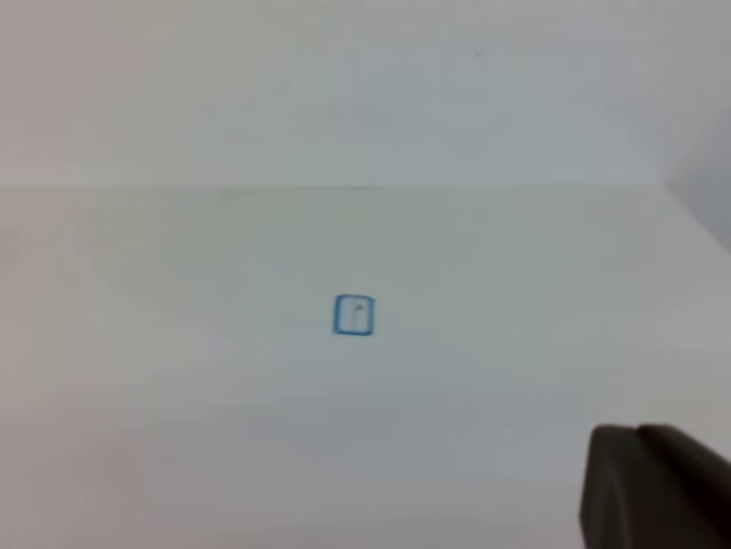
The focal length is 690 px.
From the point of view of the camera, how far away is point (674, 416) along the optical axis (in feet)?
1.371

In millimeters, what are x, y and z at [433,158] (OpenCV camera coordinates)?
(65, -111, 565)

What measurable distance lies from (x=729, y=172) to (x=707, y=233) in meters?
0.070

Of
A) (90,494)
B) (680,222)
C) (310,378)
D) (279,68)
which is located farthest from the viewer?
(680,222)

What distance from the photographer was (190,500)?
336mm

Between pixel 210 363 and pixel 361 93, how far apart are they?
237mm

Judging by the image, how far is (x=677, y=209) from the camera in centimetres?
61.4

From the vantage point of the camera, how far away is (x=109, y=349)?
0.403 meters

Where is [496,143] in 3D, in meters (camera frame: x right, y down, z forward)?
(0.116, -0.123, 0.565)

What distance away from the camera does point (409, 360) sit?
427 millimetres

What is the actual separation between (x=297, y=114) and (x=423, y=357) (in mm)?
213

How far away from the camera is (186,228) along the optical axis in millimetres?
501

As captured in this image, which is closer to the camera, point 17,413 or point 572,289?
point 17,413

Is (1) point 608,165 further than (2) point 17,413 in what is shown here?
Yes

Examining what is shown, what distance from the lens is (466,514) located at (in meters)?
0.348

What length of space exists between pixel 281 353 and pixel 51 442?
13.2cm

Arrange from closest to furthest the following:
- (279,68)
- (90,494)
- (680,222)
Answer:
(90,494) → (279,68) → (680,222)

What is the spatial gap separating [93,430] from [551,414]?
0.832ft

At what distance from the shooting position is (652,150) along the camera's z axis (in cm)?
59.4

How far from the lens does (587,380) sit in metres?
0.433

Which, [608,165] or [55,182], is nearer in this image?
[55,182]

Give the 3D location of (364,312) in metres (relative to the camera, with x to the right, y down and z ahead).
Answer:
(0.008, 0.012, 0.456)

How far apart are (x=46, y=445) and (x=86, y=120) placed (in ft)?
0.823
